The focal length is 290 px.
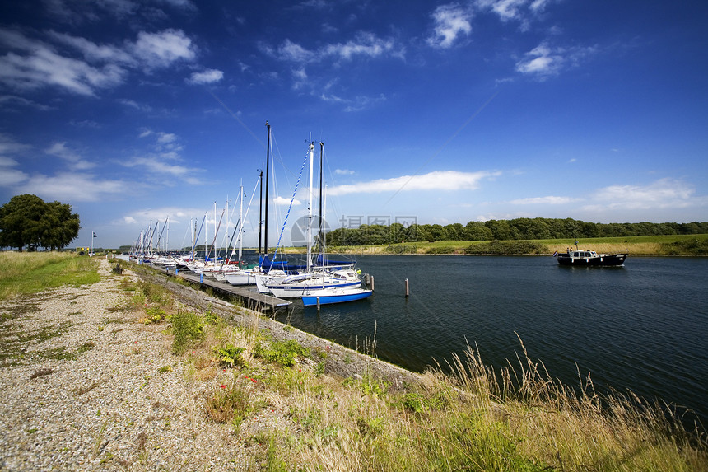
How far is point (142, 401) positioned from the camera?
226 inches

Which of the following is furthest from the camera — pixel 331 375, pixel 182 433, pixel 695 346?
pixel 695 346

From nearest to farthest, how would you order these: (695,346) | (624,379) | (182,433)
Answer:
(182,433), (624,379), (695,346)

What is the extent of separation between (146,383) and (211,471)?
3.61 metres

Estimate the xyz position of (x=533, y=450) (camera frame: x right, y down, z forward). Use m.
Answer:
(2.60, 3.09, 4.18)

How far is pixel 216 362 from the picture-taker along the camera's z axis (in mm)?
7699

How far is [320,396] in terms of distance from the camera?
6.51m

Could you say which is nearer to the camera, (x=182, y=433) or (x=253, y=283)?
(x=182, y=433)

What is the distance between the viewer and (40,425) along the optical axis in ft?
15.8

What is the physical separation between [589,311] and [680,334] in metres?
5.54

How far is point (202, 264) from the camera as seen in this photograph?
42.7 m

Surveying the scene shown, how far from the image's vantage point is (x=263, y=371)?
7.66 metres

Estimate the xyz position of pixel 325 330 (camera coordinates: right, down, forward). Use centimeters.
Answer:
(-177, 591, 1806)

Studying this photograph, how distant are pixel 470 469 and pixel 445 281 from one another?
36071 millimetres

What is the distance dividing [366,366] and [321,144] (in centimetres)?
2463

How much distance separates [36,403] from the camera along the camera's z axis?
548cm

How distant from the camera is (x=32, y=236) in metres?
49.0

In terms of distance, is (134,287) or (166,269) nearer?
(134,287)

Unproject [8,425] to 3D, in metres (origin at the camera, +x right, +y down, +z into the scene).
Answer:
(-5.69, 3.12, 4.77)

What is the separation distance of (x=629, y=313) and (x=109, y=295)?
34.5 m

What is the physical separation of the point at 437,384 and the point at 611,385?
8.20m

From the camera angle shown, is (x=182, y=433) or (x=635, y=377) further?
(x=635, y=377)

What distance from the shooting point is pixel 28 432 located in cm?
461
